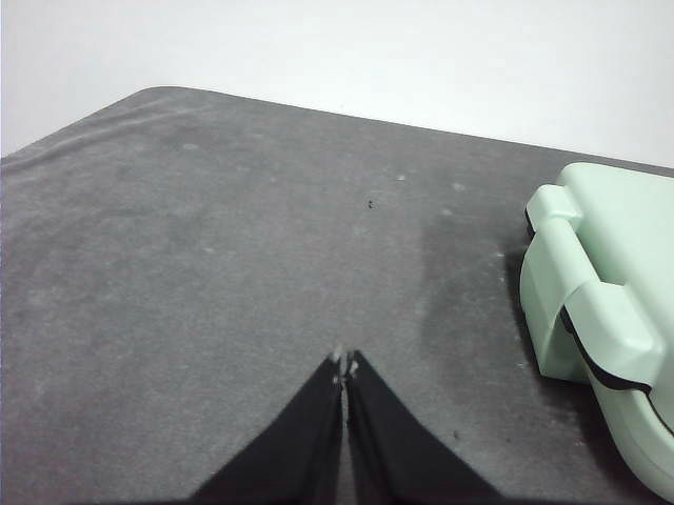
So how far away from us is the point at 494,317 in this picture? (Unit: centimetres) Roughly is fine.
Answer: I'd estimate 34 centimetres.
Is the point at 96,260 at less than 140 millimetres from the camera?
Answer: Nope.
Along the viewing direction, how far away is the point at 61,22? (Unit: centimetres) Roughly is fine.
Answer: It's roughly 68 centimetres from the lens.
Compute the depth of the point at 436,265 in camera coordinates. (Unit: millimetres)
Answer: Estimated at 388 millimetres.
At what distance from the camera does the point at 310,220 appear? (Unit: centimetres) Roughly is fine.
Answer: 43 centimetres.
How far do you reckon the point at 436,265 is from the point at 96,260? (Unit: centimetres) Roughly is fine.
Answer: 26 centimetres
